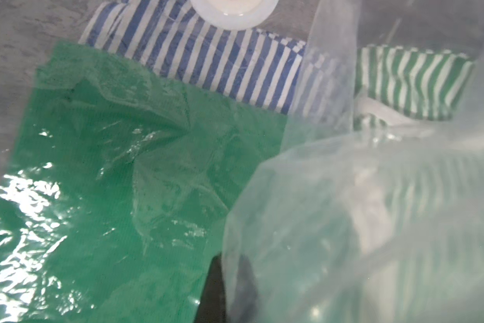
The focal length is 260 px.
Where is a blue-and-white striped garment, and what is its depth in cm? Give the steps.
Position in the image: (149, 27)
Opposite edges: (104, 2), (295, 80)
Size in the image = √((295 − 104)² + (80 − 2)²) = 206 px
True size ≈ 14.2 cm
Distance = focal length × true size / size in the image = 260 × 14.2 / 206 = 17.9 cm
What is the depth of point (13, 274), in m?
0.147
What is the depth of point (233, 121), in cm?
18.3
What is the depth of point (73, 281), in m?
0.155
